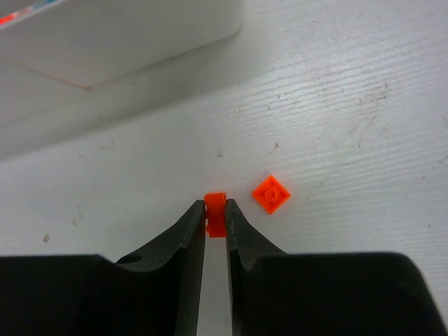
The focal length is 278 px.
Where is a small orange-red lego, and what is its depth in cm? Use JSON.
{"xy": [215, 204], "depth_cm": 14.9}
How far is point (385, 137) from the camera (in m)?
0.145
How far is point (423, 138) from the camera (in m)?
0.142
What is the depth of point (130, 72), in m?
0.166
